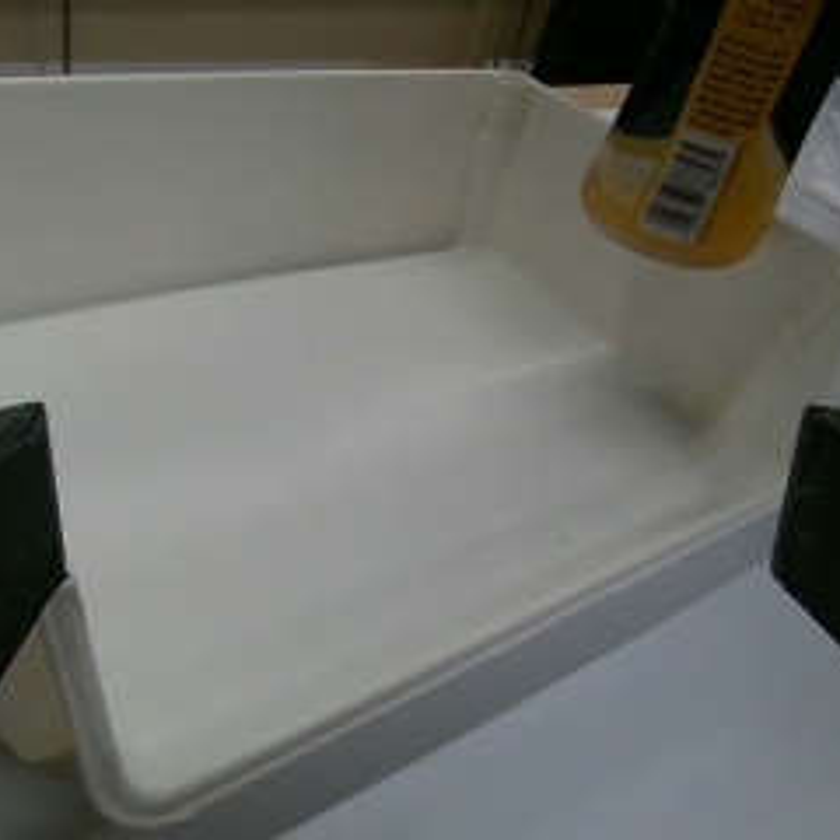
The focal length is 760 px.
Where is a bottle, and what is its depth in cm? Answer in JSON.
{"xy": [687, 176], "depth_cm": 22.6}
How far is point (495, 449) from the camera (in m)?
0.269
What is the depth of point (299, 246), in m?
0.329
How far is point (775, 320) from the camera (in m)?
0.265
